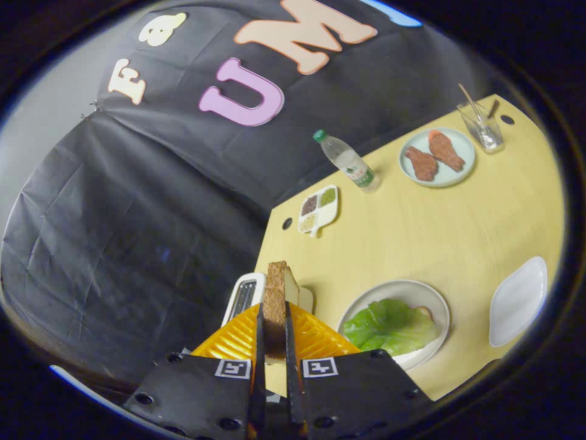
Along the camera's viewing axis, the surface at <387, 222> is 42 cm out.
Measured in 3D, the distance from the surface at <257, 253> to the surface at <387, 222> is 75 cm.
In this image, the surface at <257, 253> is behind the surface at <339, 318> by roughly 66 cm.
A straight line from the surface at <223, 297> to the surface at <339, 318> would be 68 cm long.
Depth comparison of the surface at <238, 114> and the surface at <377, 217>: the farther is the surface at <238, 114>.
